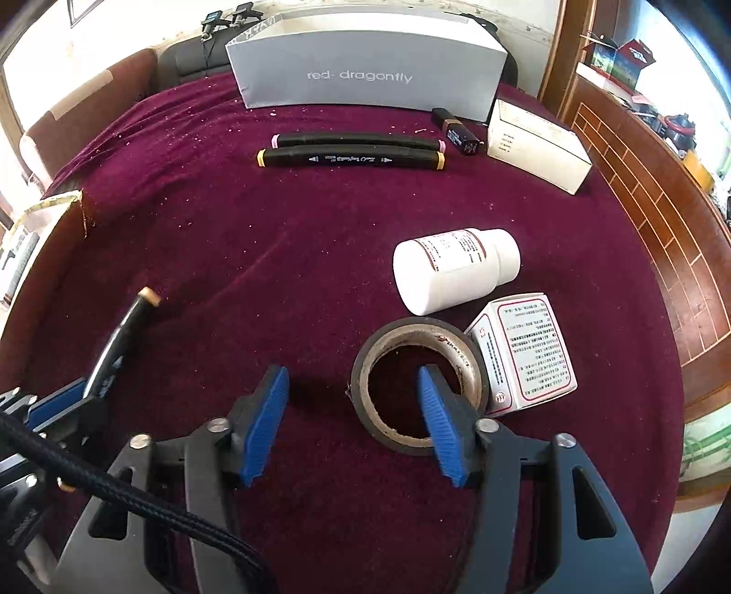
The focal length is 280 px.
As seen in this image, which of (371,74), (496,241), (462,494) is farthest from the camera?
(371,74)

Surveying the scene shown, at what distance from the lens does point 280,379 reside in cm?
10.5

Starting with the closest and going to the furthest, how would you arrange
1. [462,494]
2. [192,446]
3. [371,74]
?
[192,446] → [462,494] → [371,74]

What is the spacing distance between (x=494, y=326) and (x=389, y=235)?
85 millimetres

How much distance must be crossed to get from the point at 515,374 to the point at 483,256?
5.4 cm

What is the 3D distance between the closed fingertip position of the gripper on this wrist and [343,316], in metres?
0.03

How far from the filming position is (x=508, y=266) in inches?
4.69

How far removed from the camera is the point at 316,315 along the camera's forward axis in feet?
0.45

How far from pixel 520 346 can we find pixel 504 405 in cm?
2.4

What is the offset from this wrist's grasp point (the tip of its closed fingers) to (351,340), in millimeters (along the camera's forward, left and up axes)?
(1, 1, 18)

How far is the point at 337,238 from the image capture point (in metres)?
0.16

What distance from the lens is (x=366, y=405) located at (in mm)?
99

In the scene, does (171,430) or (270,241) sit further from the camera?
(270,241)

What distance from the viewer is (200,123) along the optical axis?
0.852 ft

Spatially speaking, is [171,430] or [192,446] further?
[171,430]

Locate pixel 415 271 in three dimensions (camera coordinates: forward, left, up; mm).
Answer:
(117, -27, 12)

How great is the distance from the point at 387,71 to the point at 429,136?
0.08 metres

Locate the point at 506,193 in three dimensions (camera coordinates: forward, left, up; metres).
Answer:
(0.185, -0.121, 0.084)

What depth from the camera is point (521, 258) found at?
0.506 feet

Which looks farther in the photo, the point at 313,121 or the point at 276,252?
the point at 313,121

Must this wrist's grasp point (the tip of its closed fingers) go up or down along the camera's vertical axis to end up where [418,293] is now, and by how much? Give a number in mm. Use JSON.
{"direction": "up", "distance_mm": 39}

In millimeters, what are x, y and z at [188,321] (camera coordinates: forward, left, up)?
(135, 89, -12)

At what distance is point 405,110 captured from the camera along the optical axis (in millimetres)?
250

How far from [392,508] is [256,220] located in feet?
0.58

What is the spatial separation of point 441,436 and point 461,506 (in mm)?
48

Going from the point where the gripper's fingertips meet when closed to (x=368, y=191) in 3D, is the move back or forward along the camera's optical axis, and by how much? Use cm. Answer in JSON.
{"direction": "forward", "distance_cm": 5.2}

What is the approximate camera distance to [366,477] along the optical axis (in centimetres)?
10.0
